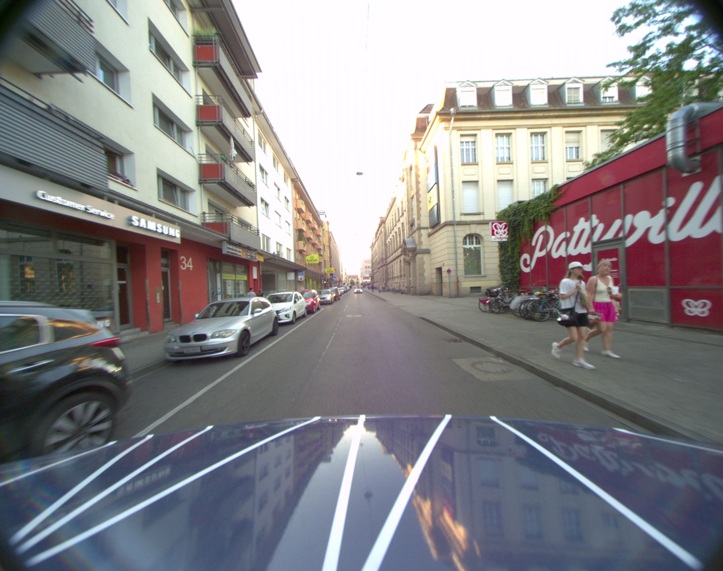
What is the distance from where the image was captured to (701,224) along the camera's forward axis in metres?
5.95

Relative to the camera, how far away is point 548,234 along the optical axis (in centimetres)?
1063

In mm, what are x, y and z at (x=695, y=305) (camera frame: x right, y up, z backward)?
(7973, -424, -6085)

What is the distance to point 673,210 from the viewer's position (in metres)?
6.44

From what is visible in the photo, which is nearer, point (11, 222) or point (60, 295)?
point (11, 222)

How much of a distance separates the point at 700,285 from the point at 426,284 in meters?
23.7

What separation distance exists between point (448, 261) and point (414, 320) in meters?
13.8

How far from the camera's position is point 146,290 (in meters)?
8.96

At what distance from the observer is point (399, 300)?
2517 cm

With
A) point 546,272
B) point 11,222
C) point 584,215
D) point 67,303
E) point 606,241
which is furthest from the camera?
point 67,303

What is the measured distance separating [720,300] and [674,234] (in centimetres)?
180

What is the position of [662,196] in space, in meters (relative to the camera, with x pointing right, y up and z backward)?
(7.86, 2.42, -6.67)

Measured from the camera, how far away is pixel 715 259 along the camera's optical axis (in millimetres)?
5722

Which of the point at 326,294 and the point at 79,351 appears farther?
the point at 326,294

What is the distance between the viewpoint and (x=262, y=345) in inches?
311

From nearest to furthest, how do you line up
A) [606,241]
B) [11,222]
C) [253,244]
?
1. [11,222]
2. [606,241]
3. [253,244]

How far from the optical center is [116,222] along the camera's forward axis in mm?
6663

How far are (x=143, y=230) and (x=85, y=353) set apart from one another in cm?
637

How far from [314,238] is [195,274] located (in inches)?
1339

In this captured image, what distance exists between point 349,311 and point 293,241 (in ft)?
58.9

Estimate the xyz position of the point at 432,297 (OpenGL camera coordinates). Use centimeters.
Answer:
(729, -95, -2664)

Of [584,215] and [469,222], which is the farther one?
[469,222]

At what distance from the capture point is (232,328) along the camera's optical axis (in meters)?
6.18
